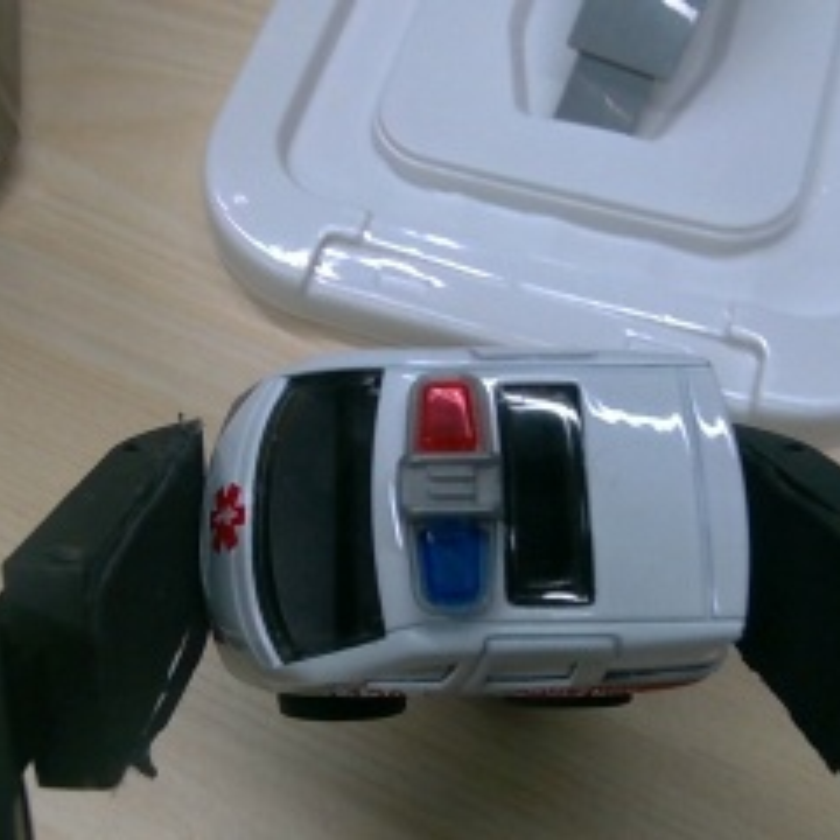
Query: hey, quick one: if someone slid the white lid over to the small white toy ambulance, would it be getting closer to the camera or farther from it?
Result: closer
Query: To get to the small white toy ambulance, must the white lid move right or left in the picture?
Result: left
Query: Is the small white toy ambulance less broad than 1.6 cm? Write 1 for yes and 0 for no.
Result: 0
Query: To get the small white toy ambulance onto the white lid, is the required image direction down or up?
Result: up
